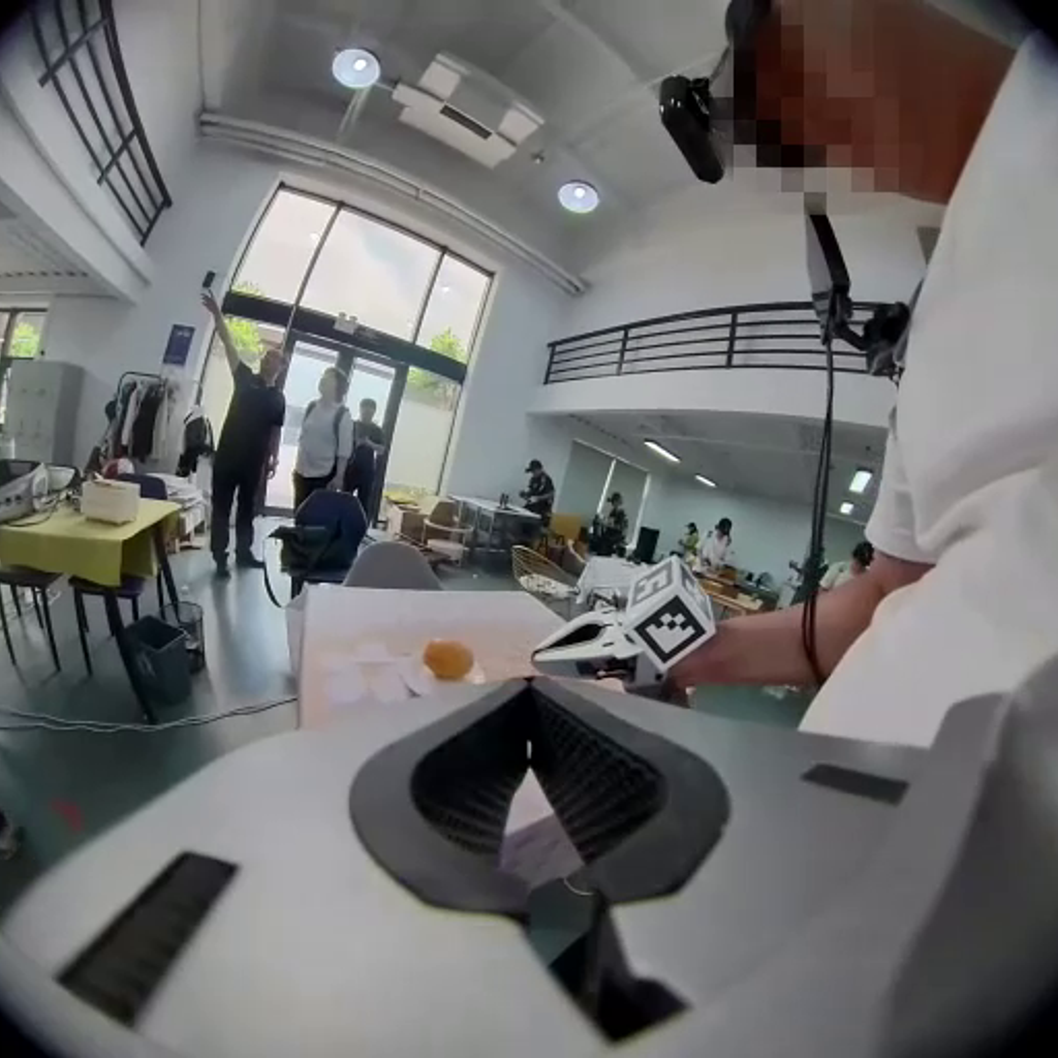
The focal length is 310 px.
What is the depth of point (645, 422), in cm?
461.2
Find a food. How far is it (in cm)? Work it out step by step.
Location: (447, 660)
Edge pixels: (422, 660), (474, 660)
Size in pixels = 474 − 422 = 52 px
Physical size ≈ 9.4 cm
Distance from the camera = focal length × physical size / size in pixels = 310 × 9.4 / 52 = 56.0 cm
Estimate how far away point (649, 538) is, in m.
5.973
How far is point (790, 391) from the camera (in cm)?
232.1
